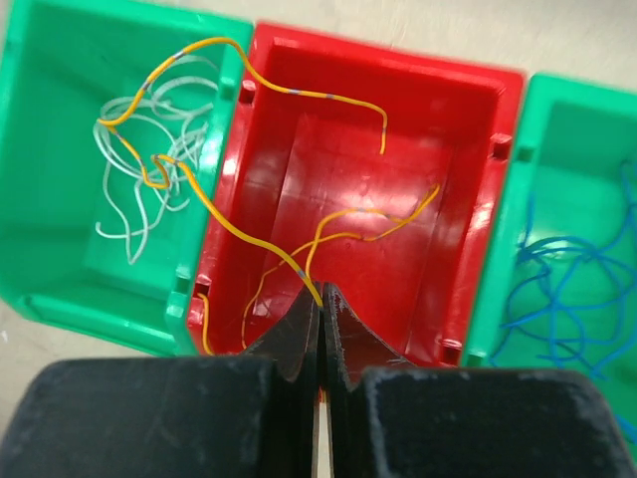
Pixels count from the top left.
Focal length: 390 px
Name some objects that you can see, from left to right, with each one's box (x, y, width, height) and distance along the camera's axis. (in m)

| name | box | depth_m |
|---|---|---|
| green plastic bin | [0, 0, 253, 356] | 0.207 |
| white cable | [93, 56, 125, 209] | 0.251 |
| red plastic bin | [187, 23, 338, 342] | 0.246 |
| green plastic bin | [463, 75, 174, 350] | 0.188 |
| blue cable | [489, 161, 148, 219] | 0.228 |

